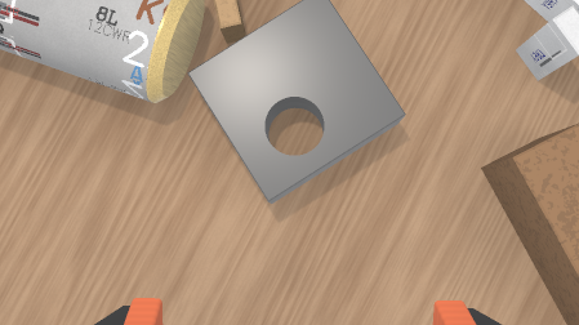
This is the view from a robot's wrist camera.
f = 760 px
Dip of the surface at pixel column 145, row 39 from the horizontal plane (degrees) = 16
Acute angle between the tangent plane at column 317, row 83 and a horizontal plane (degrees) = 0
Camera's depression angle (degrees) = 85
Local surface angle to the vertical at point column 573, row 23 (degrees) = 90
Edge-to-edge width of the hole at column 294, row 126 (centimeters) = 2.4
